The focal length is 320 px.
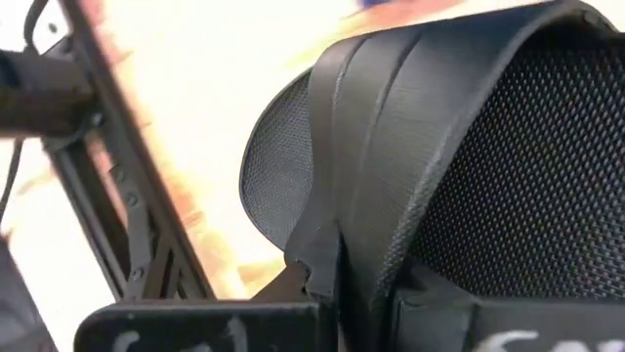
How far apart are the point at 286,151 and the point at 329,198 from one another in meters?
0.052

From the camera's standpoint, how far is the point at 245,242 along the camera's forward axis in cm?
24.8

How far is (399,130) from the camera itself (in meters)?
0.079

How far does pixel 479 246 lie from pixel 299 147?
0.085 metres

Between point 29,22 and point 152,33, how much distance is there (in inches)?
4.40

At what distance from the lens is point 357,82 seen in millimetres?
98

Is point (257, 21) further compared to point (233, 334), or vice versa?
point (257, 21)

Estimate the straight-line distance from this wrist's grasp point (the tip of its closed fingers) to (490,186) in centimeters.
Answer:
5.5

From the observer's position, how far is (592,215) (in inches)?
4.07

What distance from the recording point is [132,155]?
24.4 centimetres

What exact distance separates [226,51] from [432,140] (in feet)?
0.647

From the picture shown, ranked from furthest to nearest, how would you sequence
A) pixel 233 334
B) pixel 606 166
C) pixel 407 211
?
pixel 606 166 → pixel 407 211 → pixel 233 334

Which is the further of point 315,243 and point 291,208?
point 291,208

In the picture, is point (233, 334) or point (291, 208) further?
point (291, 208)

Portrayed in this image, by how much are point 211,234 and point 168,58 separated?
138 millimetres

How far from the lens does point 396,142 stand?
7.9 centimetres

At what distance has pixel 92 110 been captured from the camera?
0.760 ft

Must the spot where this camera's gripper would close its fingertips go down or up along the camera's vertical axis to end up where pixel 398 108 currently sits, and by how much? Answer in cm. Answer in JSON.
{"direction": "up", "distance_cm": 3.7}

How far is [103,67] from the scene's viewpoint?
243 millimetres

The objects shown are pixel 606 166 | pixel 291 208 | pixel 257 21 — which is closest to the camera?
pixel 606 166

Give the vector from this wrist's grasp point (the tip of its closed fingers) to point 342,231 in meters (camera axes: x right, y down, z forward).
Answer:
(-0.002, -0.004, -0.015)

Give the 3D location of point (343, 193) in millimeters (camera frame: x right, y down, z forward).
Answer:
(9, 4, 97)

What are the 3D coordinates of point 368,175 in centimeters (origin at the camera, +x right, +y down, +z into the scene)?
(1.4, -0.1, 8.6)

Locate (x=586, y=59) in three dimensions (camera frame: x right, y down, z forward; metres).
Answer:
(0.085, -0.038, 0.098)

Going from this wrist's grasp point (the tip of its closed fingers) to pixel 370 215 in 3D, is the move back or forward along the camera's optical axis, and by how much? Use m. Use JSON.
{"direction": "back", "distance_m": 0.027}

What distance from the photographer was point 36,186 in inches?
11.50

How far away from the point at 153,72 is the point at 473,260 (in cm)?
24.6
